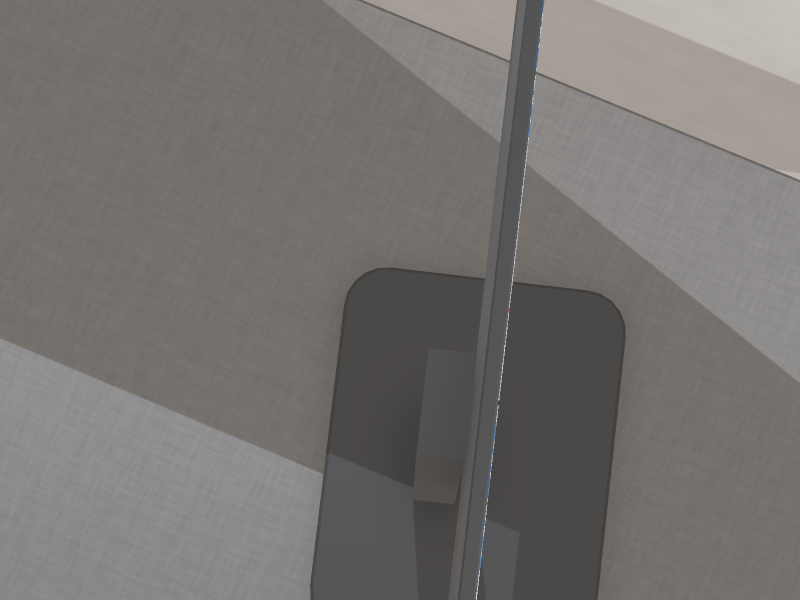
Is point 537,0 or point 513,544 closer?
point 537,0

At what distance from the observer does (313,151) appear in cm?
192.5

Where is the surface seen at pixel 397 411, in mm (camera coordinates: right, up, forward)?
(-1, -66, 1891)

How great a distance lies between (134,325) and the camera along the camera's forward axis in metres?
1.909

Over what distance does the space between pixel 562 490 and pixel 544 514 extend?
0.018m

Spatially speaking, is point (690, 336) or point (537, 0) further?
point (690, 336)

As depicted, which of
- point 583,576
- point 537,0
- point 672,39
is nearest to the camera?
point 537,0

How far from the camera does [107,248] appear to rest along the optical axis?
6.284 ft

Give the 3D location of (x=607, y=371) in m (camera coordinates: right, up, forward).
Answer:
(0.124, -0.043, 1.895)

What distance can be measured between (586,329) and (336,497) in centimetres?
18.0

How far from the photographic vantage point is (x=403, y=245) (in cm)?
191.6

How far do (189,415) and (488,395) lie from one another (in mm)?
511

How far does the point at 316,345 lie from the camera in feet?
6.257

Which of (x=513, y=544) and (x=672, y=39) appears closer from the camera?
(x=513, y=544)

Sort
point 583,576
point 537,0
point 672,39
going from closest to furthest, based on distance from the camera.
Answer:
point 537,0, point 583,576, point 672,39

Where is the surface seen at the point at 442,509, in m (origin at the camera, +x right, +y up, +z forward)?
(0.025, -0.124, 1.883)

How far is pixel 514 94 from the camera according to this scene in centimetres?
146.8

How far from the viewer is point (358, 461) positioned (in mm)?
1887

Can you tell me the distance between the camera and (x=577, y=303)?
1901 millimetres

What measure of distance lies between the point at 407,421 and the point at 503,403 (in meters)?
0.058

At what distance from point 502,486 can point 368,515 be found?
0.081 m

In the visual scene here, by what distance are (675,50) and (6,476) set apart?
65.2cm

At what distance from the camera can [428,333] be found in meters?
1.898
